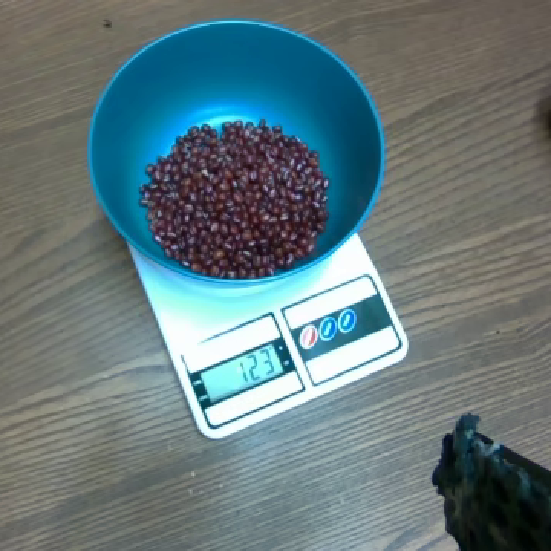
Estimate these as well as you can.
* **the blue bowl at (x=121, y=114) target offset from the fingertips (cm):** 5.5 left, 2.8 up, 24.5 forward
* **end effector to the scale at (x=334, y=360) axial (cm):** 20.3
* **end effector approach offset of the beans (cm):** 24.4
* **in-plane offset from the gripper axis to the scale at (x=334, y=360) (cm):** 8.2 right, 12.4 down
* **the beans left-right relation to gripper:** right
